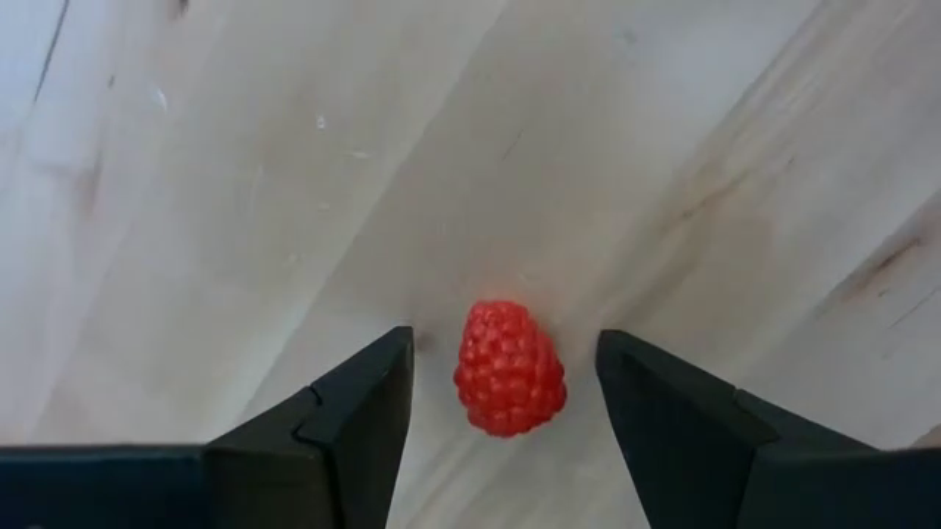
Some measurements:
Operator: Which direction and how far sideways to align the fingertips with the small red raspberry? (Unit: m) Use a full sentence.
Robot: The side offset from the fingertips to the small red raspberry works out to 0.003 m to the left.
